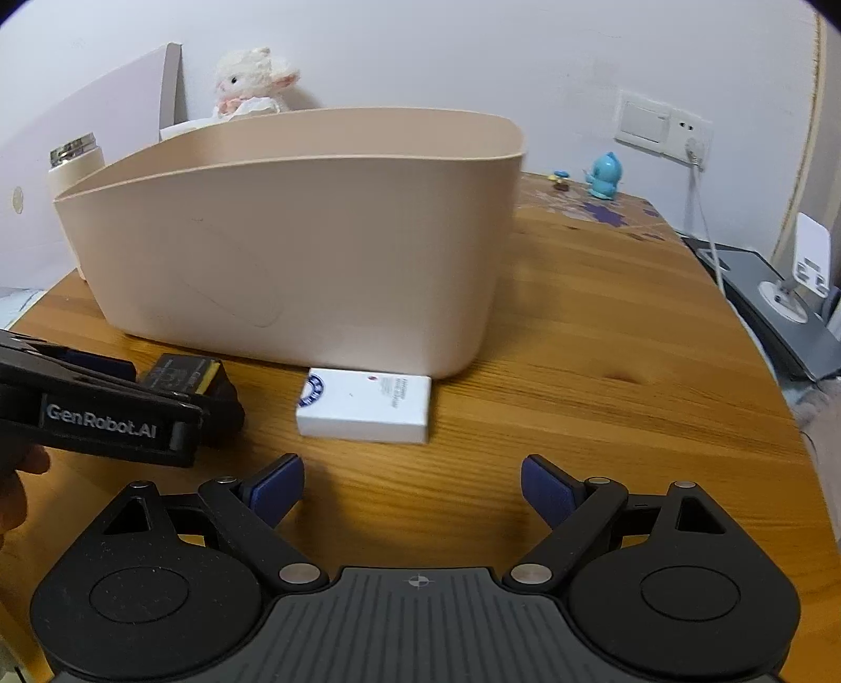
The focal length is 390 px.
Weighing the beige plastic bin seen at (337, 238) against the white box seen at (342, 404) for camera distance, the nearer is the beige plastic bin.
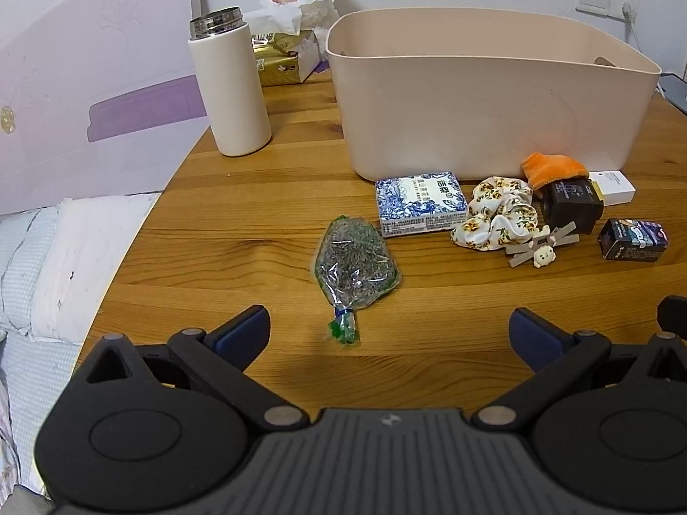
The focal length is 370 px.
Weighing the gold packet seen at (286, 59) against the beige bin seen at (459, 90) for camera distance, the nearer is the beige bin.
